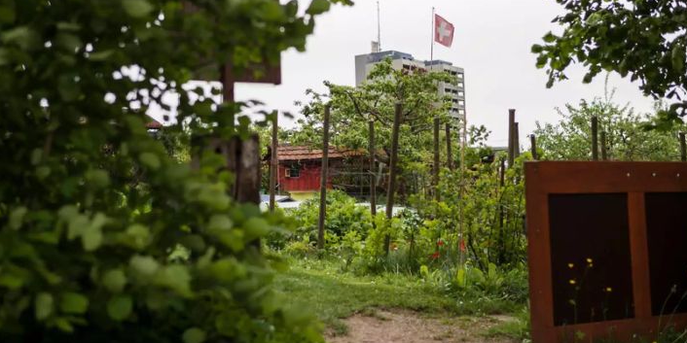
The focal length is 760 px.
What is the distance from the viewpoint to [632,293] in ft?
15.8

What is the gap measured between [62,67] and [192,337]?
713 mm

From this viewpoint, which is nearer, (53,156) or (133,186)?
(53,156)

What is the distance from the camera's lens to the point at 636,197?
4.86 m

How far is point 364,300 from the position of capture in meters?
6.60

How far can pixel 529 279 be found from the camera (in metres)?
4.53

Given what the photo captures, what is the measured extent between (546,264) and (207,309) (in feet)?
9.36

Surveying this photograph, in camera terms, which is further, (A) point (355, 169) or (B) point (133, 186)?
(A) point (355, 169)

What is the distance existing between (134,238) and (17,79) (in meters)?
0.51

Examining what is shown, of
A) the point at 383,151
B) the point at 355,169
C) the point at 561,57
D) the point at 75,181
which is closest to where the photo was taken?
the point at 75,181

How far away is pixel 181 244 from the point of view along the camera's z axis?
1.75m

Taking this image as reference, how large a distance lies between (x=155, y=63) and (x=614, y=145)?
895 inches

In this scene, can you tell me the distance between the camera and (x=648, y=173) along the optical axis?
16.2 feet

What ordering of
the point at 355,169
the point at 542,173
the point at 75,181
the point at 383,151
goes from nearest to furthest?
the point at 75,181 < the point at 542,173 < the point at 355,169 < the point at 383,151

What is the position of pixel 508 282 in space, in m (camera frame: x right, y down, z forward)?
(1.55, 1.05, 7.21)

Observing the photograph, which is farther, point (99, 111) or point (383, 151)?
point (383, 151)

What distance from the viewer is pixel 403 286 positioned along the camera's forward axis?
7.61 m

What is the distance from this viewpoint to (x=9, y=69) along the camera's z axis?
1658 mm

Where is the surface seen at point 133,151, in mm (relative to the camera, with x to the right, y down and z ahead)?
(-485, -47, 1750)

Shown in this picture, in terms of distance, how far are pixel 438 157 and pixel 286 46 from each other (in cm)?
746

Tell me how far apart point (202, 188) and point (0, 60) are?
474 mm

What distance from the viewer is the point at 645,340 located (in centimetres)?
457

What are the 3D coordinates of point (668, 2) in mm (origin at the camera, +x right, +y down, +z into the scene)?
(2118, -1102, 5017)
